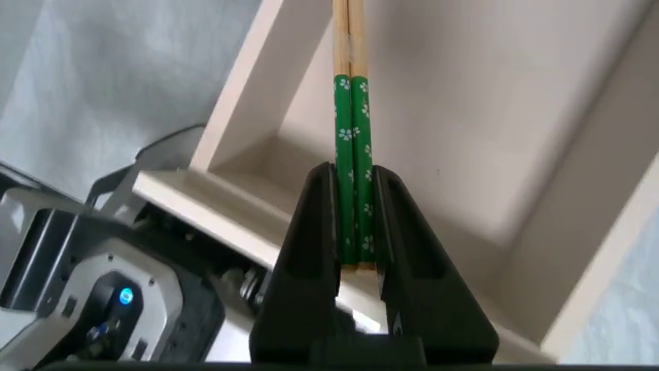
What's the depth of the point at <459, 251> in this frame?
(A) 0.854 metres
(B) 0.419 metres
B
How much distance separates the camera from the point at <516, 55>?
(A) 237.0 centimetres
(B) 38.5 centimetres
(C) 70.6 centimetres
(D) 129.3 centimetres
B
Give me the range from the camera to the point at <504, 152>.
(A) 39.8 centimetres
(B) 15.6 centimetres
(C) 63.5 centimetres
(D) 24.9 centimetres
A
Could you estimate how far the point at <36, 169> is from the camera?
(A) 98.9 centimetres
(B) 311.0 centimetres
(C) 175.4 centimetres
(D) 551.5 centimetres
A
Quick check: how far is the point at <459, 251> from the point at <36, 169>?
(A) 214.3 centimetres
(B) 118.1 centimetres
B
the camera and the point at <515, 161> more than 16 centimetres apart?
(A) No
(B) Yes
B
